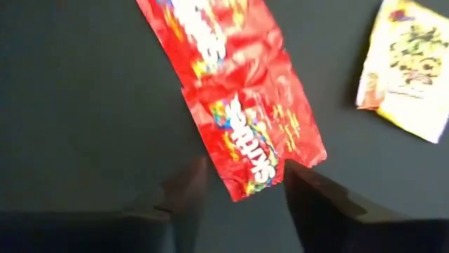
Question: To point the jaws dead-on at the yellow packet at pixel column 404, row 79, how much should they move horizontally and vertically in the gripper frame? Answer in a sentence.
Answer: The in-plane displacement from the gripper axis to the yellow packet at pixel column 404, row 79 amounts to 0.111 meters right and 0.032 meters up.

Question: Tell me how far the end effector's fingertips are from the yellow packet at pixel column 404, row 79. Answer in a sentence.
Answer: The straight-line distance between the gripper tips and the yellow packet at pixel column 404, row 79 is 0.131 meters.

